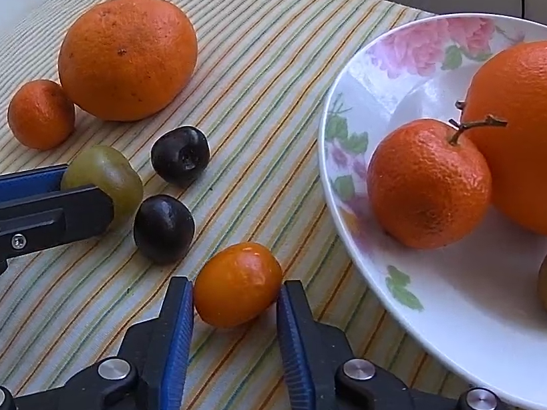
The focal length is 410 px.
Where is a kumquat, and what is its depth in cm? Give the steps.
Position in the image: (238, 284)
Endpoints: (213, 256), (259, 315)
Apparent size = √((259 - 213)² + (315 - 256)²) = 75 px
True size ≈ 2.2 cm
Depth = focal length · true size / apparent size = 410 · 2.2 / 75 = 12.0 cm
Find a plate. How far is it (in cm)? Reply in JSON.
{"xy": [482, 354], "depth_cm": 8.3}
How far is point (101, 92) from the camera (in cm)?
18.2
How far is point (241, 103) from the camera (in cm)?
19.6
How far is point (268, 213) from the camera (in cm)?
15.5
